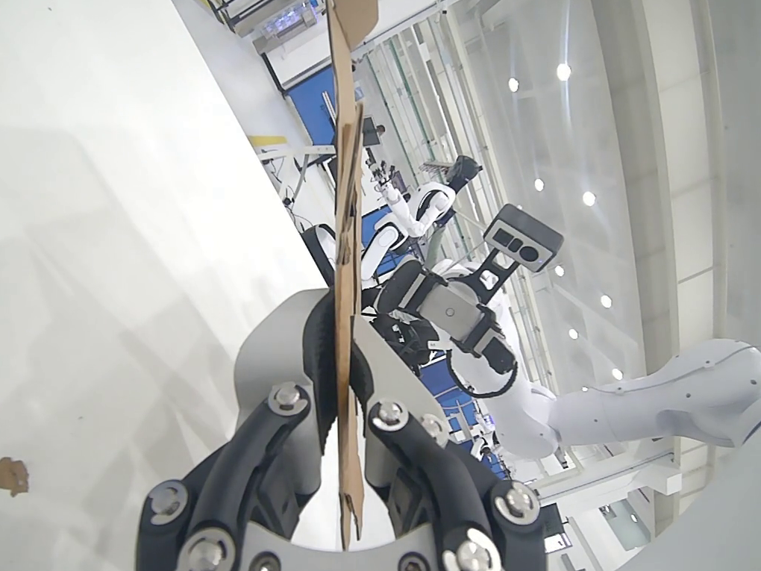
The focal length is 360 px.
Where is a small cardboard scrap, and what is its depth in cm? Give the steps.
Position in the image: (12, 475)
Edge pixels: (10, 457), (10, 495)
Size in pixels = 495 - 457 = 38 px
Physical size ≈ 1.3 cm
Depth = focal length × physical size / size in pixels = 360 × 1.3 / 38 = 12.3 cm
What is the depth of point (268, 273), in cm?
43.6
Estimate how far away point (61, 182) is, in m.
0.189
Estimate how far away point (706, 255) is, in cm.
389.3
